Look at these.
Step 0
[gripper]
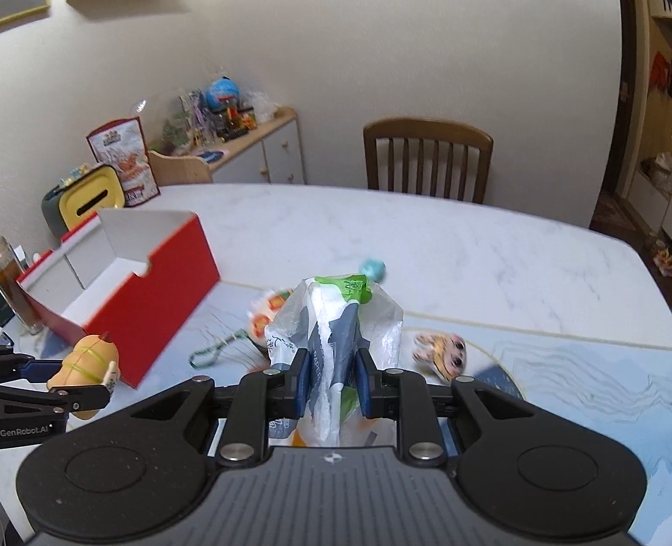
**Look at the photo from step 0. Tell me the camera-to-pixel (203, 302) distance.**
41.1 cm

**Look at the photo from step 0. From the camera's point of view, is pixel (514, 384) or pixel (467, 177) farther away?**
pixel (467, 177)

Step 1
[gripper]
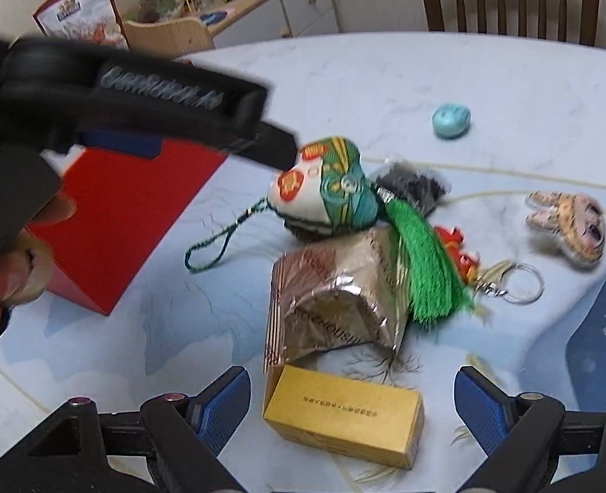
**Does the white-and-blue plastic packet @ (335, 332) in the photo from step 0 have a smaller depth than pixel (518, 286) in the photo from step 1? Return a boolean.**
true

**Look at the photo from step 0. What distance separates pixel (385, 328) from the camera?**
15.3 cm

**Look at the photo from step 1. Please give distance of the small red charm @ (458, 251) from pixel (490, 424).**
17.1 cm

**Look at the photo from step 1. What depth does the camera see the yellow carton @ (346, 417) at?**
17.8 cm

